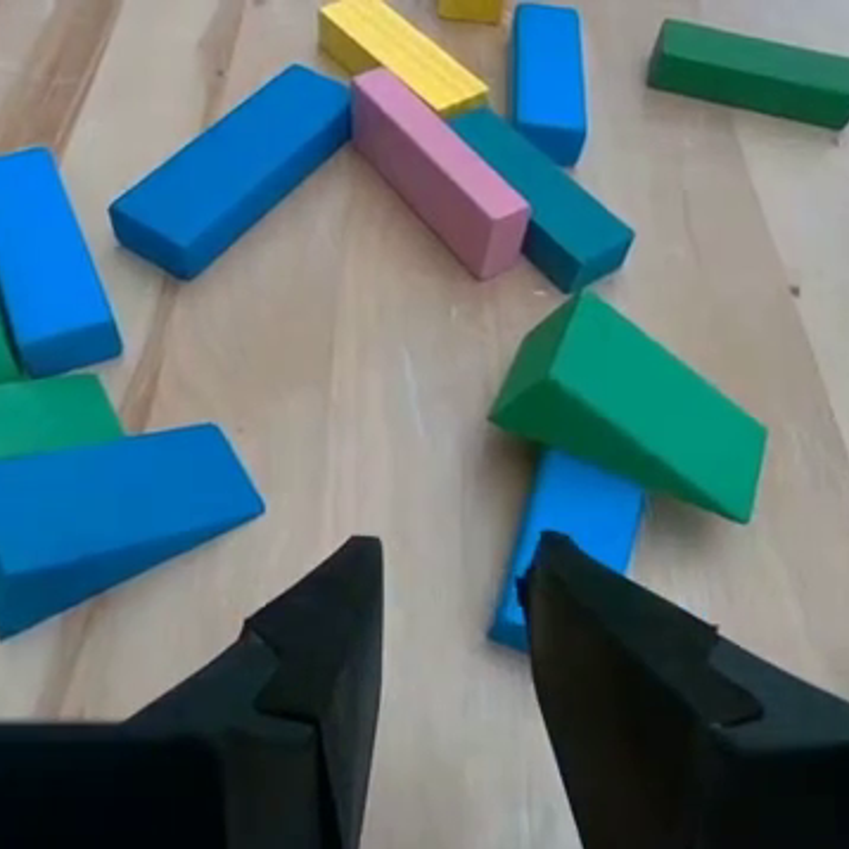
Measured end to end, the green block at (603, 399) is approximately 0.063 m.
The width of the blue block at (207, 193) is 0.032 m.
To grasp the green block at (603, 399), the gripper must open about 0.031 m.
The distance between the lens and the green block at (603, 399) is 0.170 m.
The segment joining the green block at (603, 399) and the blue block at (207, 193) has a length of 0.130 m.
